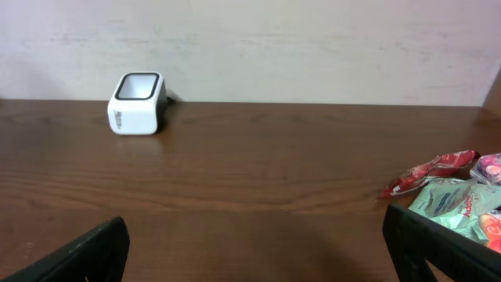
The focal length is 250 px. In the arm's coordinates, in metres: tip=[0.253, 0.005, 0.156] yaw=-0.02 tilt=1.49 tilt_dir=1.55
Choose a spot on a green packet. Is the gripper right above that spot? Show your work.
Green packet: at (452, 200)
Spot straight below the gripper: below the picture
Gap right in the picture ≈ 0.239 m
Gap up in the picture ≈ 0.155 m
Picture right, in the arm's axes = (cos(yaw), sin(yaw)) = (cos(-0.02), sin(-0.02)) = (1.000, -0.020)
Picture up, in the arm's axes = (-sin(yaw), cos(yaw)) = (0.020, 1.000)
Move = gap right × picture right + gap up × picture up = 0.239 × (1.000, -0.020) + 0.155 × (0.020, 1.000) = (0.242, 0.150) m
Target = tip + move = (0.253, 0.005) + (0.242, 0.150) = (0.495, 0.155) m
Distance to move = √(0.242² + 0.150²) = 0.285 m
Lined up (within 0.02 m)? 0.285 ≥ 0.02, so no
